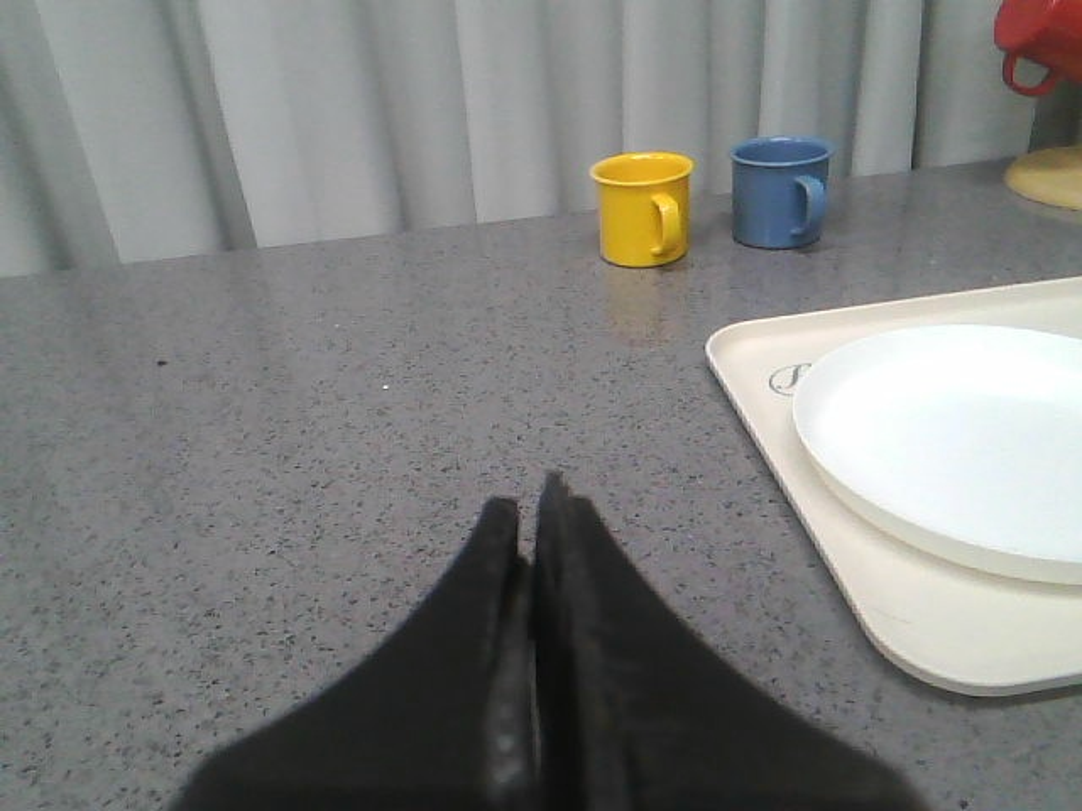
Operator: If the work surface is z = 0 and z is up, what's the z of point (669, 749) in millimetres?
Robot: 188
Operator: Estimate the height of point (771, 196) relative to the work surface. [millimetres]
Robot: 41
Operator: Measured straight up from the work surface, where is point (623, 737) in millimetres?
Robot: 187
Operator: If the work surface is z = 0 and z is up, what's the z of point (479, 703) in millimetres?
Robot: 187
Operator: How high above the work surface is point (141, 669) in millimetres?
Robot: 0
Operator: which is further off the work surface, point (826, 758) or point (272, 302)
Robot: point (826, 758)
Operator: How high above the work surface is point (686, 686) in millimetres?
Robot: 183
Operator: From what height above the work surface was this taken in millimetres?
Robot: 243
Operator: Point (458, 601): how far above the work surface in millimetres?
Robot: 178
